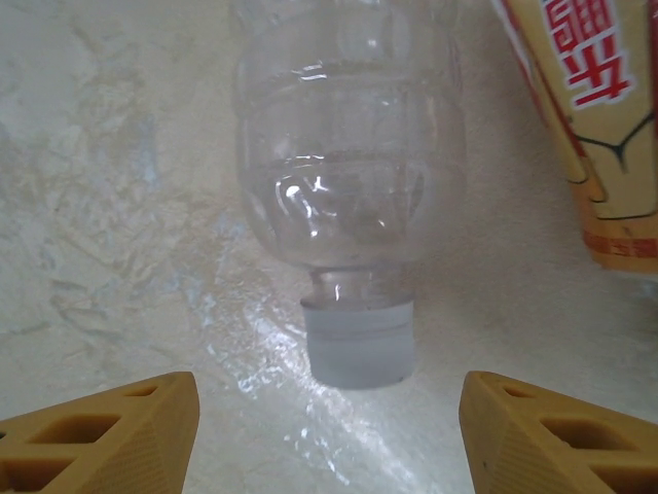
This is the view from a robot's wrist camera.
Can you estimate how wide the white cap actually is? Round it. A grasp on the white cap requires a jaw opening of about 3 centimeters.
depth from camera for the white cap
Round it. The white cap appears at a camera distance of 10 centimeters.
